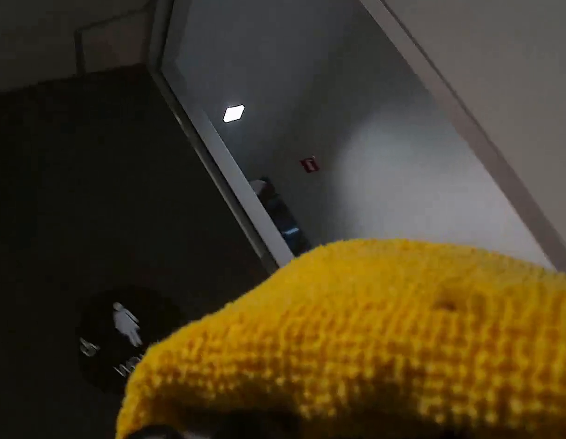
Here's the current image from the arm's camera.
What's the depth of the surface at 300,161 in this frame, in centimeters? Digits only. 381.6
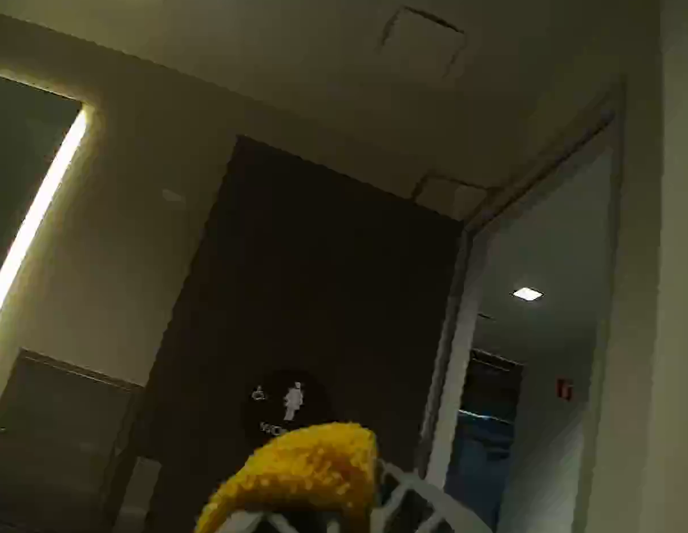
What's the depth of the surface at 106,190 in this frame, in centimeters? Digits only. 199.1
